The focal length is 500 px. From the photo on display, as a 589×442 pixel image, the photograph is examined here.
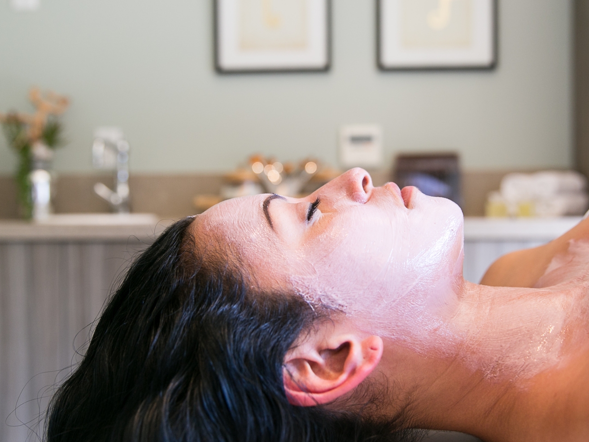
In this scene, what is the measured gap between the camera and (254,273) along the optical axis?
686 millimetres

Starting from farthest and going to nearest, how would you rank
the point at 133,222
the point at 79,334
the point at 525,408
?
1. the point at 133,222
2. the point at 79,334
3. the point at 525,408

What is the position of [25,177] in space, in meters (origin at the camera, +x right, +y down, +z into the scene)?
(-1.26, -0.20, 2.36)

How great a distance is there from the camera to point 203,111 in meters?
2.54

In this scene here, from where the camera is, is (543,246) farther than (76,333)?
No

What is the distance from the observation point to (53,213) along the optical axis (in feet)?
8.54

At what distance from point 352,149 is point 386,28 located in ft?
1.99

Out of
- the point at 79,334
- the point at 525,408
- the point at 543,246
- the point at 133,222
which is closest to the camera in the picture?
the point at 525,408

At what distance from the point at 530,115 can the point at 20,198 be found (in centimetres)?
253

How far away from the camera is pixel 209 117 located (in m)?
2.54

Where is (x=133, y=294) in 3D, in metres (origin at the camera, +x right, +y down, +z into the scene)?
(-0.24, 0.11, 0.74)

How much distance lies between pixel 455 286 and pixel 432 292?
5 cm

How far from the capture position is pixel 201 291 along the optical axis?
686 mm

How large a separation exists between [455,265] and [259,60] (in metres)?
1.99

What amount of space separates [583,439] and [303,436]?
33 centimetres

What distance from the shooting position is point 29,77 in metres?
2.59

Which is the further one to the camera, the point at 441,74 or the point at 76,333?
the point at 441,74

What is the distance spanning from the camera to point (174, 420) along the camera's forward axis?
1.94ft

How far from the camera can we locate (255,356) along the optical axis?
64 cm

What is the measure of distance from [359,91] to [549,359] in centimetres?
198

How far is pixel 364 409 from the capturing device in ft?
2.29

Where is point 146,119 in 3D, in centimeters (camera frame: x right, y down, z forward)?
(-76, -52, 257)
